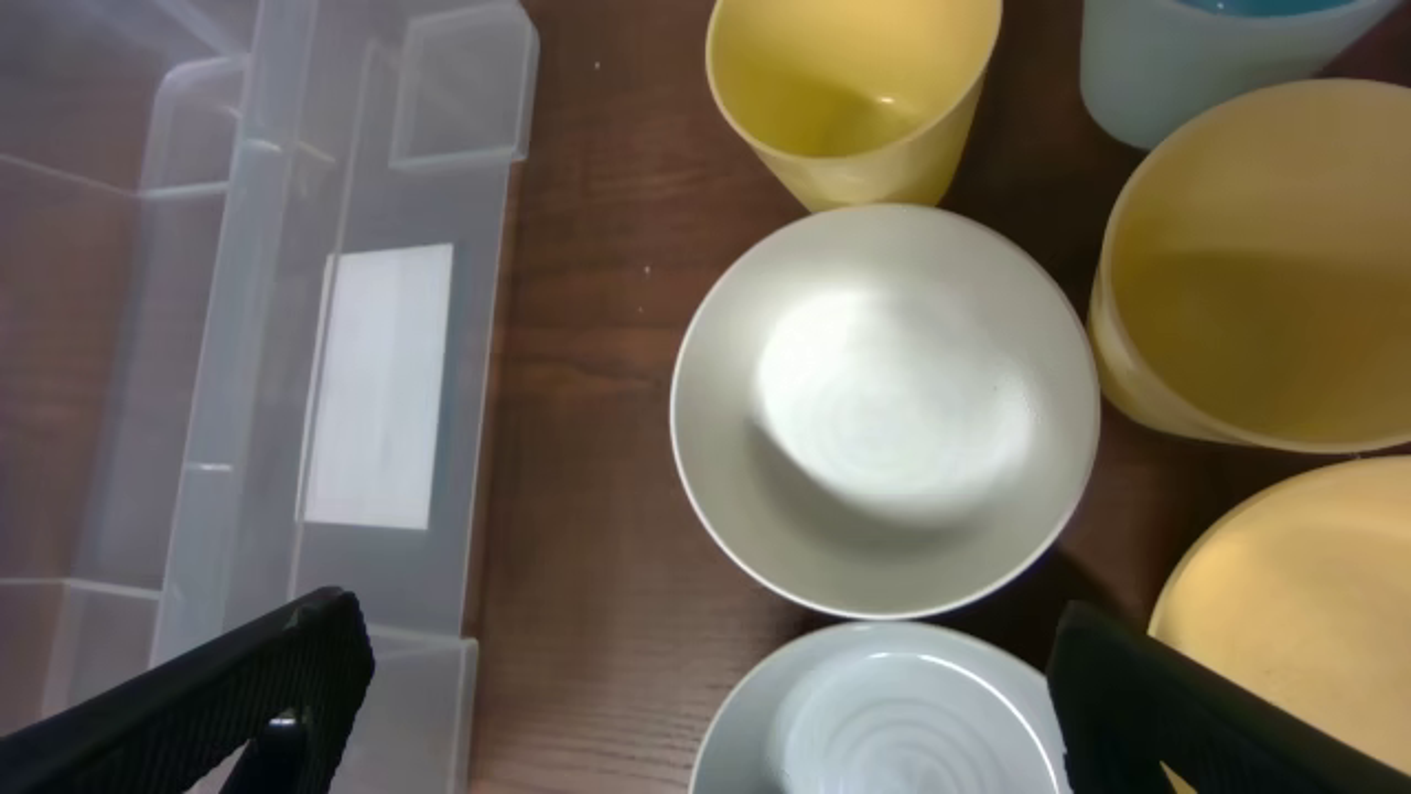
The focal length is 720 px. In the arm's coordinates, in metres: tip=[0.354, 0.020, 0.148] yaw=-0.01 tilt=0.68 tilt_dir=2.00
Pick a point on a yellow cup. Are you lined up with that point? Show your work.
Yellow cup: pixel (845, 76)
Spot straight below the gripper: (836, 587)
Offset right in the image: about 0.005 m
Offset up in the image: about 0.171 m
Image right, in the arm's axes = (cos(yaw), sin(yaw)) = (cos(-0.01), sin(-0.01)) = (1.000, -0.010)
Image up, in the arm's axes = (-sin(yaw), cos(yaw)) = (0.010, 1.000)
Move = offset right * image right + offset up * image up = 0.005 * (1.000, -0.010) + 0.171 * (0.010, 1.000) = (0.007, 0.171) m
Target = tip + move = (0.354, 0.020) + (0.007, 0.171) = (0.361, 0.191) m
Length of the move = sqrt(0.007^2 + 0.171^2) = 0.171 m
Lined up (within 0.02 m)? 0.171 >= 0.02, so no
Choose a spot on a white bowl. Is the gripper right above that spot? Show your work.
White bowl: pixel (885, 387)
Spot straight below the gripper: (836, 587)
Offset right in the image: about 0.012 m
Offset up in the image: about 0.064 m
Image right, in the arm's axes = (cos(yaw), sin(yaw)) = (cos(-0.01), sin(-0.01)) = (1.000, -0.010)
Image up, in the arm's axes = (-sin(yaw), cos(yaw)) = (0.010, 1.000)
Move = offset right * image right + offset up * image up = 0.012 * (1.000, -0.010) + 0.064 * (0.010, 1.000) = (0.013, 0.064) m
Target = tip + move = (0.354, 0.020) + (0.013, 0.064) = (0.367, 0.084) m
Length of the move = sqrt(0.013^2 + 0.064^2) = 0.065 m
Lined up (within 0.02 m)? 0.065 >= 0.02, so no
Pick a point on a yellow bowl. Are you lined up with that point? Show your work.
Yellow bowl: pixel (1286, 596)
Spot straight below the gripper: (836, 587)
Offset right in the image: about 0.120 m
Offset up in the image: about -0.002 m
Image right, in the arm's axes = (cos(yaw), sin(yaw)) = (cos(-0.01), sin(-0.01)) = (1.000, -0.010)
Image up, in the arm's axes = (-sin(yaw), cos(yaw)) = (0.010, 1.000)
Move = offset right * image right + offset up * image up = 0.120 * (1.000, -0.010) + (-0.002) * (0.010, 1.000) = (0.120, -0.003) m
Target = tip + move = (0.354, 0.020) + (0.120, -0.003) = (0.474, 0.017) m
Length of the move = sqrt(0.120^2 + (-0.003)^2) = 0.120 m
Lined up (within 0.02 m)? 0.120 >= 0.02, so no
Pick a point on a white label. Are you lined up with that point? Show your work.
White label: pixel (384, 334)
Spot straight below the gripper: (836, 587)
Offset right in the image: about -0.203 m
Offset up in the image: about 0.100 m
Image right, in the arm's axes = (cos(yaw), sin(yaw)) = (cos(-0.01), sin(-0.01)) = (1.000, -0.010)
Image up, in the arm's axes = (-sin(yaw), cos(yaw)) = (0.010, 1.000)
Move = offset right * image right + offset up * image up = -0.203 * (1.000, -0.010) + 0.100 * (0.010, 1.000) = (-0.202, 0.102) m
Target = tip + move = (0.354, 0.020) + (-0.202, 0.102) = (0.152, 0.122) m
Length of the move = sqrt((-0.202)^2 + 0.102^2) = 0.226 m
Lined up (within 0.02 m)? 0.226 >= 0.02, so no
